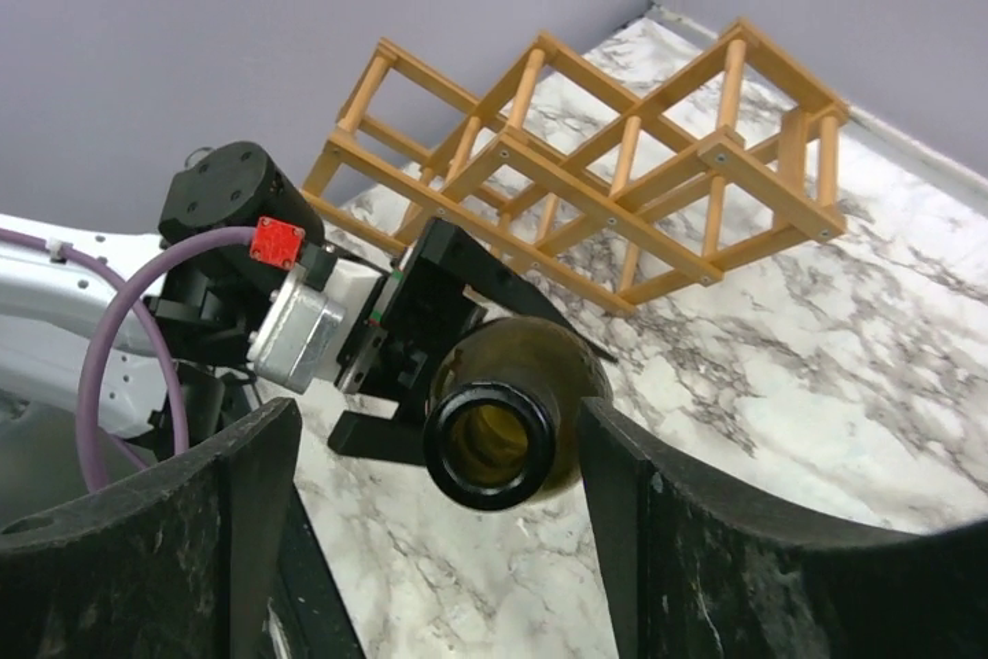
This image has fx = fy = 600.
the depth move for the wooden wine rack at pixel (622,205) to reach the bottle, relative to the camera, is closer
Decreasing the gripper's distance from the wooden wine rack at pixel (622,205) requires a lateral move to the right.
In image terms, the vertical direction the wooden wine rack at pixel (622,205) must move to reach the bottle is down.
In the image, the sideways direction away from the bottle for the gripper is left.
